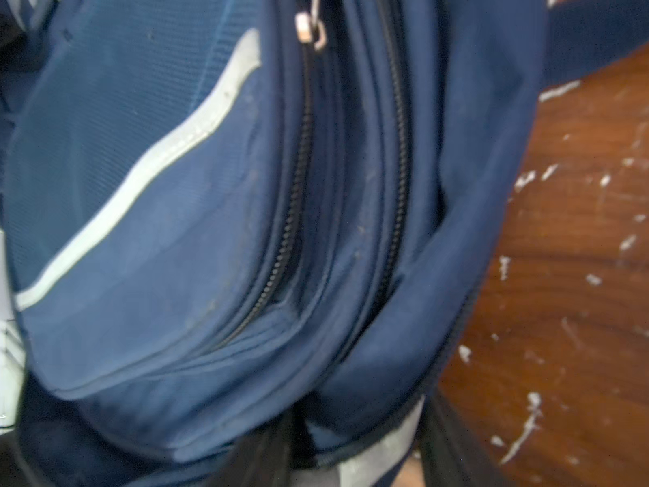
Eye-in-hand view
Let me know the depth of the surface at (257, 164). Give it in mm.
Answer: 66 mm
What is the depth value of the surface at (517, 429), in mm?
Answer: 102 mm
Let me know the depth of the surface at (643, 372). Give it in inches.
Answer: 3.3 in
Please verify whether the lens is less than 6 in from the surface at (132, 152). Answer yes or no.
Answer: Yes
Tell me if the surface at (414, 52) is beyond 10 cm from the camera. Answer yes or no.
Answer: No
